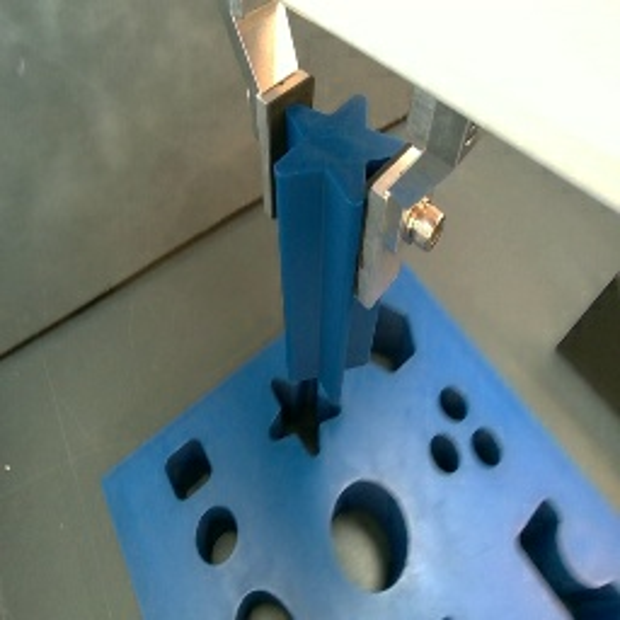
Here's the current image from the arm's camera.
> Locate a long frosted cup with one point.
Not found.
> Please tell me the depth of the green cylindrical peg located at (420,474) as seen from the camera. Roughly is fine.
Not in view.
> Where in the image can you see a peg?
(316,291)
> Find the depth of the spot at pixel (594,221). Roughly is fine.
About 39cm.
